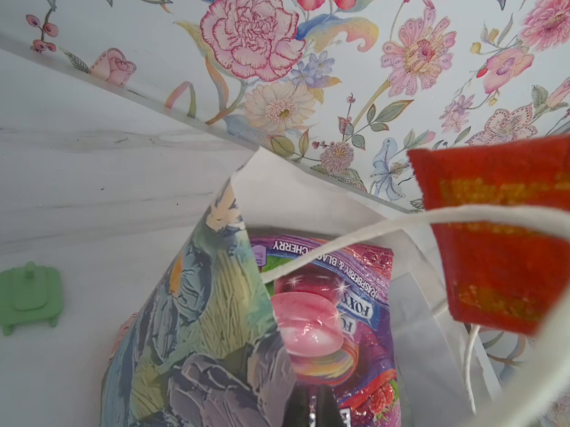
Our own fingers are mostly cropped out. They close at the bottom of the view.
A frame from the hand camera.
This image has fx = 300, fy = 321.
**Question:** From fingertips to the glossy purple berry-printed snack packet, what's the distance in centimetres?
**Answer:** That's about 9.0 centimetres.

